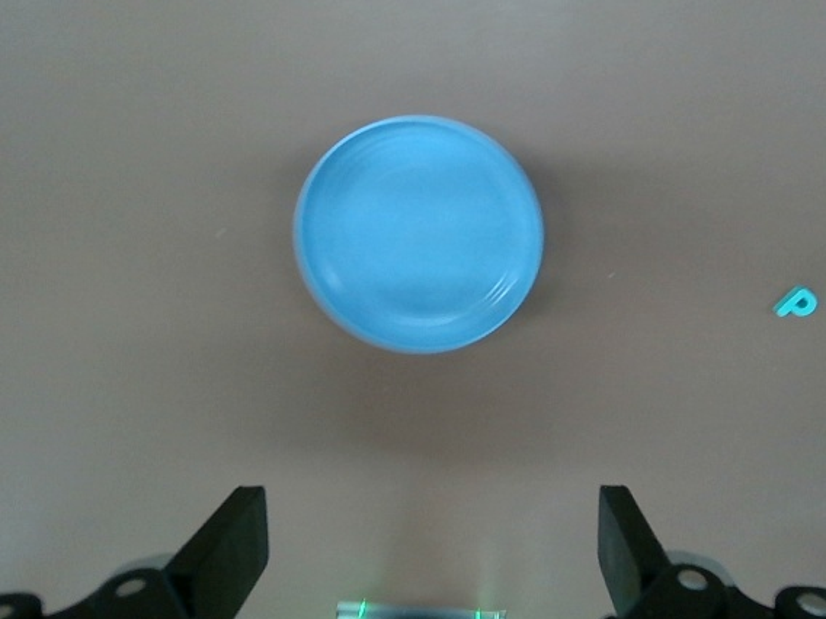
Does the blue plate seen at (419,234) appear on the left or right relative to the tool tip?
Left.
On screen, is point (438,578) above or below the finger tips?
Below.
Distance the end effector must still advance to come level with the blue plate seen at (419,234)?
31.1 centimetres.
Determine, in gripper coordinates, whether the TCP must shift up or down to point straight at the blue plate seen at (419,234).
Up.
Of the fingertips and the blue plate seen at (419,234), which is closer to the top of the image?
The blue plate seen at (419,234).
